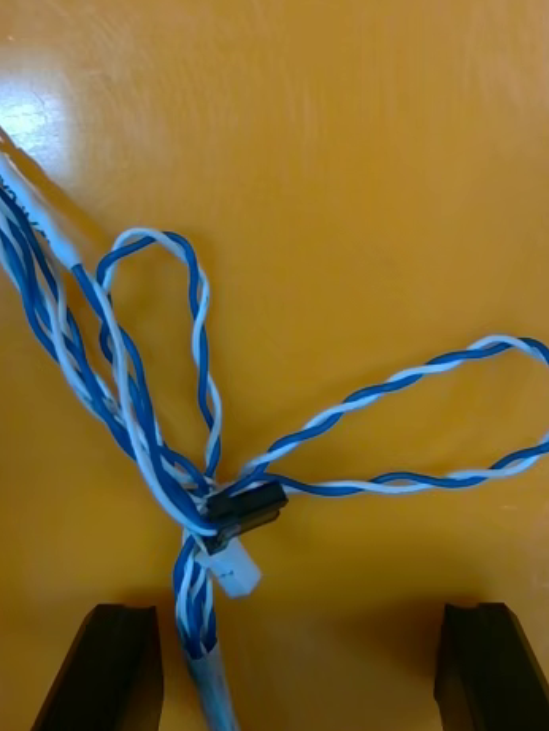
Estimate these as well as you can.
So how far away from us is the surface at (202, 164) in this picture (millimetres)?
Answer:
That's 87 millimetres.
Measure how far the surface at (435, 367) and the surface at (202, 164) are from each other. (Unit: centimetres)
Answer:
approx 4.5 centimetres
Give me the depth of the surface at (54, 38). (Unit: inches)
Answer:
Estimated at 3.3 inches.
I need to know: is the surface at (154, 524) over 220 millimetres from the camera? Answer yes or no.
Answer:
no
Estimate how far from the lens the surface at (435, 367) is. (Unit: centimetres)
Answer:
Roughly 9.2 centimetres from the viewpoint.
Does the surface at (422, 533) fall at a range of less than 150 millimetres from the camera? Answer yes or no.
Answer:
yes
